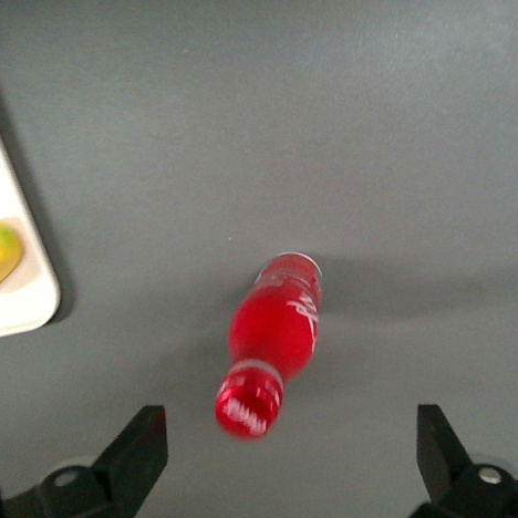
(1) How far would the fingers have to move in a straight line to touch the bottle, in centimetres?
Solution: about 6.0cm
